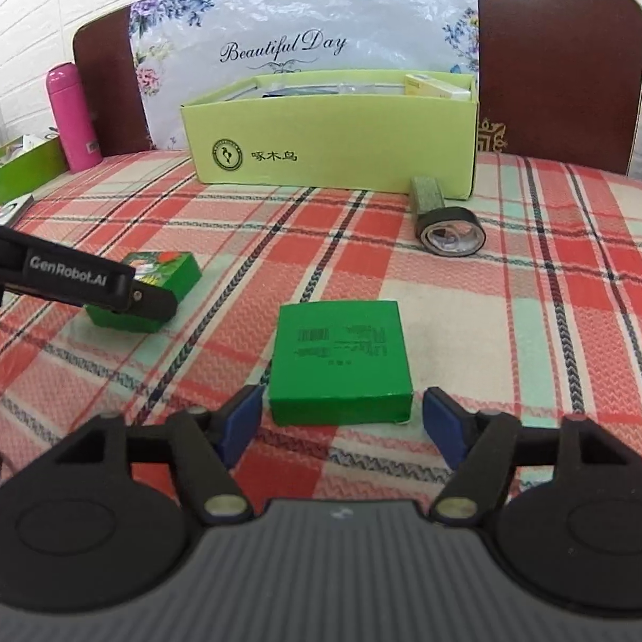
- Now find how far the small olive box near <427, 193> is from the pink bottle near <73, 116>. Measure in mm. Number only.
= 593
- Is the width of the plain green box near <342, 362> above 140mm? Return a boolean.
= false
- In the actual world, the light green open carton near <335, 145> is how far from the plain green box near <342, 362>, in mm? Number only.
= 222
